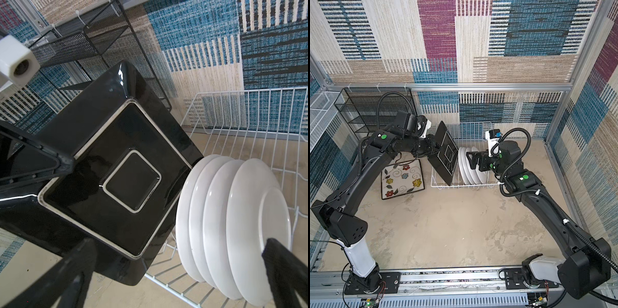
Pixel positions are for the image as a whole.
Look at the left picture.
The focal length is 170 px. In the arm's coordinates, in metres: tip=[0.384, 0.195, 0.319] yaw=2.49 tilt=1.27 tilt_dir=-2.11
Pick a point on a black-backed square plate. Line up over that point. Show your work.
Black-backed square plate: at (110, 173)
Going straight down, the gripper lands at: (232, 302)
Gap right in the image ≈ -0.105 m
Gap up in the image ≈ 0.103 m
Image right, in the arm's axes = (cos(yaw), sin(yaw)) = (cos(2.49), sin(2.49)) = (-0.795, 0.606)
Image up, in the arm's axes = (-sin(yaw), cos(yaw)) = (-0.606, -0.795)
Move = gap right × image right + gap up × image up = -0.105 × (-0.795, 0.606) + 0.103 × (-0.606, -0.795) = (0.021, -0.146) m
Goal = tip + move = (0.384, 0.195) + (0.021, -0.146) = (0.405, 0.049) m
Distance to move = √(0.021² + (-0.146)²) = 0.148 m
Already lined up (within 0.02 m)? 0.148 ≥ 0.02, so no
